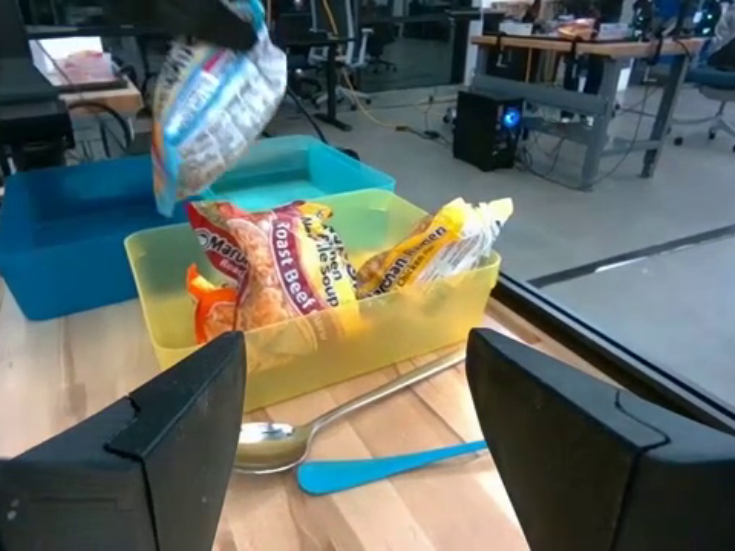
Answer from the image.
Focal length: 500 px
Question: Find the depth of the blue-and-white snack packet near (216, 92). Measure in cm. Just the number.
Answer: 29.9

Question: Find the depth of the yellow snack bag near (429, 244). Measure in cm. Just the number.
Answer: 34.3

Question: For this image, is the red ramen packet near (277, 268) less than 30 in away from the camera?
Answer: yes

